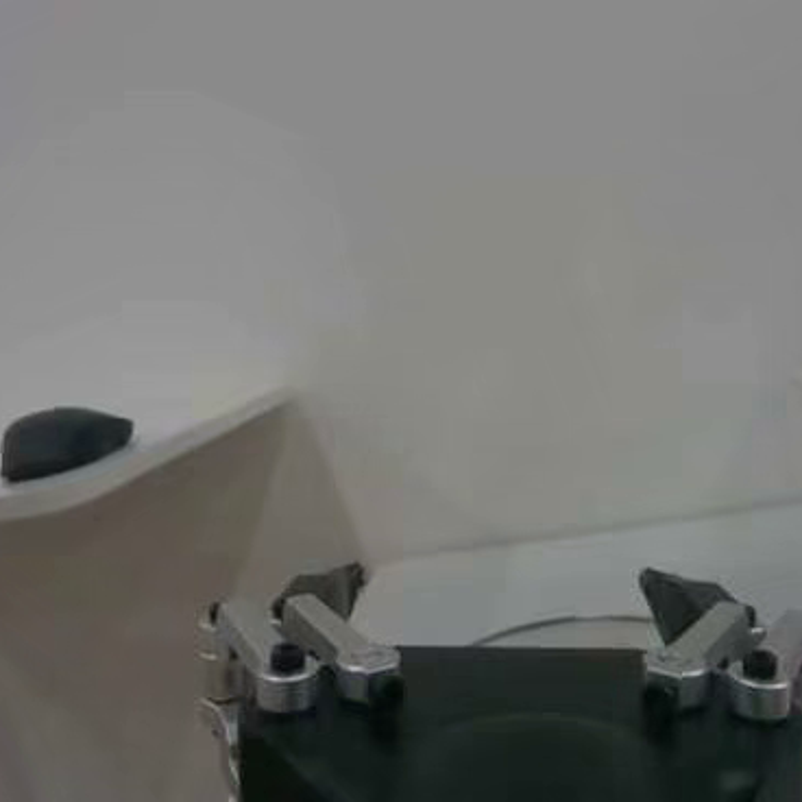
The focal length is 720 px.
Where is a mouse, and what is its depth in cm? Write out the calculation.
Position in the image: (64, 439)
Edge pixels: (3, 451), (131, 426)
Apparent size = √((131 − 3)² + (451 − 426)²) = 130 px
Physical size ≈ 9.2 cm
Distance from the camera = focal length × physical size ÷ apparent size = 720 × 9.2 ÷ 130 = 51.0 cm
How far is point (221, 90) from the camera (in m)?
0.704
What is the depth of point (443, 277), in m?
0.714
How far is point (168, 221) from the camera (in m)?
0.746
